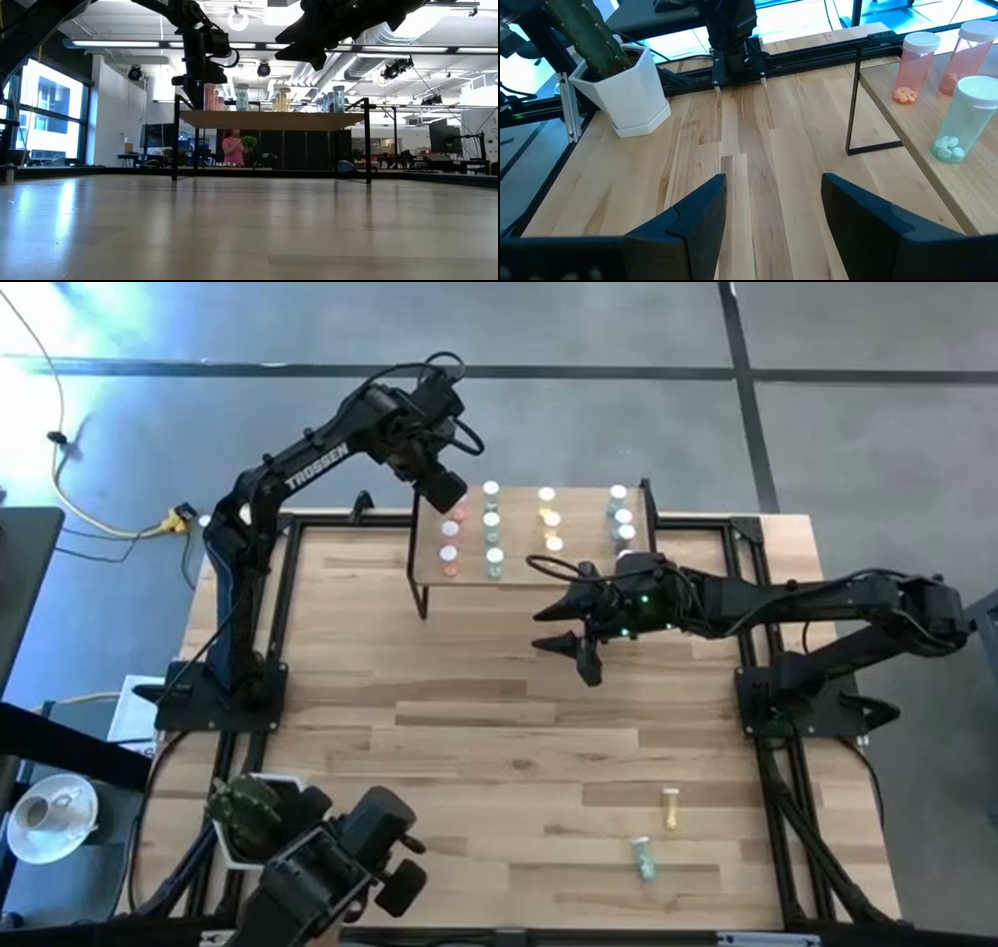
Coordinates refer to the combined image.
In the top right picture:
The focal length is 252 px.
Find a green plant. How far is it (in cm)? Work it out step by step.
Location: (592, 39)
Opposite edges: (574, 44), (603, 22)
Size in pixels = sqrt((603 - 574)^2 + (44 - 22)^2) = 36 px
Real size ≈ 5.8 cm
Depth = focal length * real size / size in pixels = 252 * 5.8 / 36 = 40.6 cm
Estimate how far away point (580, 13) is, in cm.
36.6
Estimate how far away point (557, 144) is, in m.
0.54
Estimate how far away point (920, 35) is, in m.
0.21
